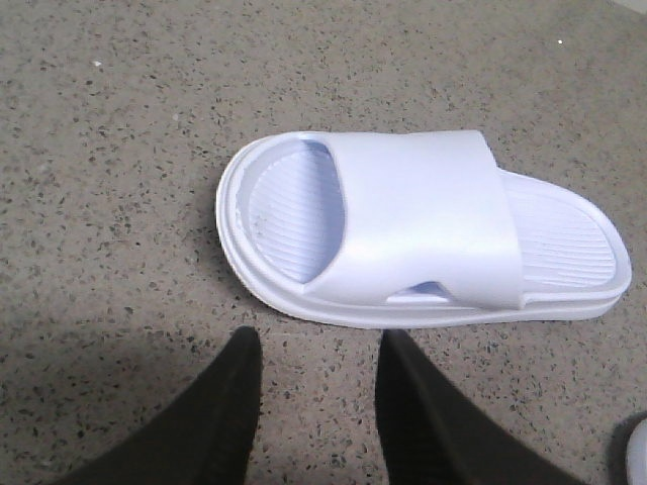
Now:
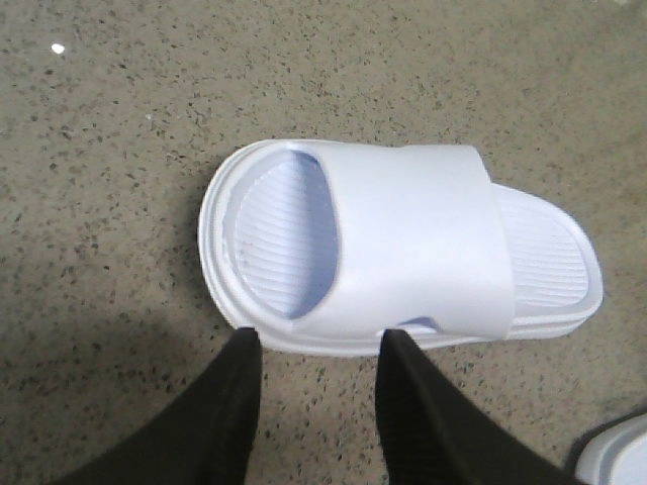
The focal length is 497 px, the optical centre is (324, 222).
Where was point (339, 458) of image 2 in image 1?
[358, 422]
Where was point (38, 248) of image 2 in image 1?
[79, 226]
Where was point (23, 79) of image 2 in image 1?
[67, 88]
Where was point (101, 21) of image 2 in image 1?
[134, 40]
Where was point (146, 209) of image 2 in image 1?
[173, 196]
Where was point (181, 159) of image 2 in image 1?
[204, 154]
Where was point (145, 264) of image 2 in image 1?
[172, 241]
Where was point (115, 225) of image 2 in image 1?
[146, 209]
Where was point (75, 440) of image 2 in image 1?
[107, 390]
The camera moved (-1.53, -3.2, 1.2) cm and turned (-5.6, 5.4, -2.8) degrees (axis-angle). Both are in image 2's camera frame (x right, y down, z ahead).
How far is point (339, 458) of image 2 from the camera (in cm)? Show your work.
Match in image 1: (358, 422)
Lens distortion: small
With the camera's turn undone = (358, 422) rotated by (5.6, -5.4, 2.8) degrees = (302, 368)
Disparity in y = 368 − 458 = -90 px
Pixels from centre = 368 − 222 = 146 px
Depth = (focal length × move down − pixels from centre × move ahead) / disparity = (497 × (-3.2) − 146 × 1.2) / (-90) = (-1590.4 − 175.2) / (-90) = -1765.6 / (-90) = 19.6 cm
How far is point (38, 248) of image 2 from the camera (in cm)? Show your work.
Match in image 1: (79, 226)
Lens distortion: small
With the camera's turn undone = (79, 226) rotated by (5.6, -5.4, 2.8) degrees = (18, 162)
Disparity in y = 162 − 248 = -86 px
Pixels from centre = 162 − 222 = -60 px
Depth = (focal length × move down − pixels from centre × move ahead) / disparity = (497 × (-3.2) − (-60) × 1.2) / (-86) = (-1590.4 − (-72)) / (-86) = -1518.4 / (-86) = 17.7 cm
